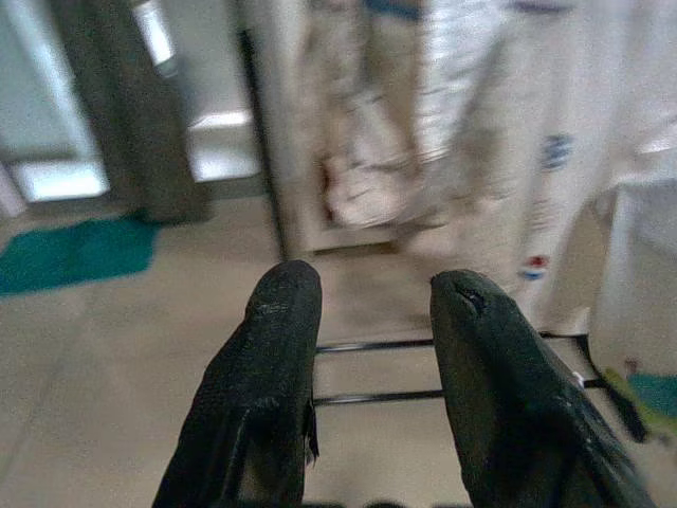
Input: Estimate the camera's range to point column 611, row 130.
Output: 52.4cm.
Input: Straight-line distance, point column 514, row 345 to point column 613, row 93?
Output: 56.6cm.
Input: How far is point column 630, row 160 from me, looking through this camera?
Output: 53.5cm.
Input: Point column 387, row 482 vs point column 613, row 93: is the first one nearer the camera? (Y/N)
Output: N.
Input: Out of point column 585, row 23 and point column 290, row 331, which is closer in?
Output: Point column 290, row 331.
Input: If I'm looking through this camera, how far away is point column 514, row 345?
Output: 6.6cm.
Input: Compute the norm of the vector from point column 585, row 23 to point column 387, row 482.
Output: 77.3cm.
